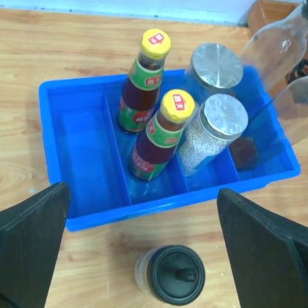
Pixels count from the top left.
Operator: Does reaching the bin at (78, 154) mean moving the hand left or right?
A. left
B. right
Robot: A. left
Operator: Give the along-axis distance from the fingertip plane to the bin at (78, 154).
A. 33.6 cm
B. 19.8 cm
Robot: B. 19.8 cm
